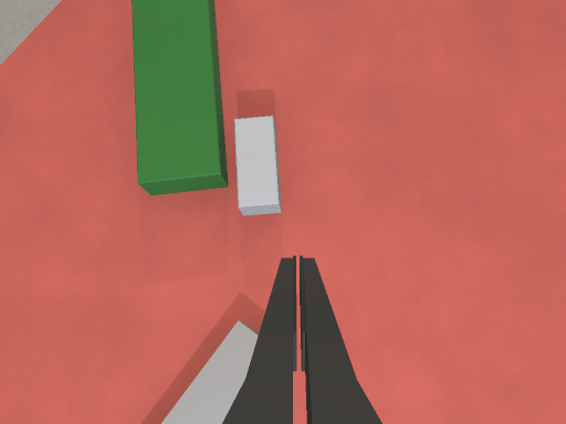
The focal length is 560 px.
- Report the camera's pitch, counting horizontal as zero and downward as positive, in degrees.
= 75
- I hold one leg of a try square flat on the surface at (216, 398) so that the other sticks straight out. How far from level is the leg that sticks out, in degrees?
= 90
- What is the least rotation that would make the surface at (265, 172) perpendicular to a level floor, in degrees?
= 90
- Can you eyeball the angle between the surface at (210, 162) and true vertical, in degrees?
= 90
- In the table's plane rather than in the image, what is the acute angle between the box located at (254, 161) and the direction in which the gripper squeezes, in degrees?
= 86
